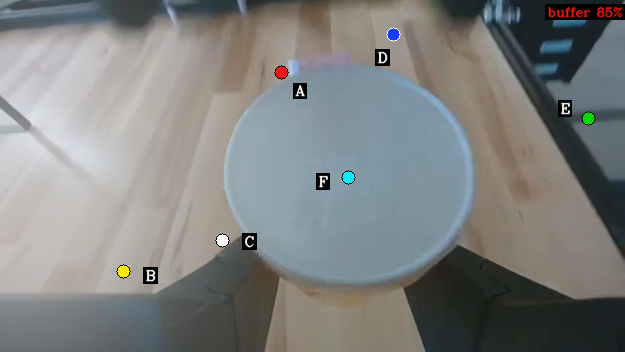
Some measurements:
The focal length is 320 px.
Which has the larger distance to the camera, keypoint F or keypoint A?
It's keypoint A.

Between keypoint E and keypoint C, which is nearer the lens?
Keypoint C.

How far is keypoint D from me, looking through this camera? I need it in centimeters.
About 38.0 cm from the camera.

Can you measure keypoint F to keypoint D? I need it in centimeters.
Somewhere around 37.2 cm.

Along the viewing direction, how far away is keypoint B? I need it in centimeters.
Maybe 23.3 cm.

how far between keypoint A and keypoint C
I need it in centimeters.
Looks like 20.7 cm.

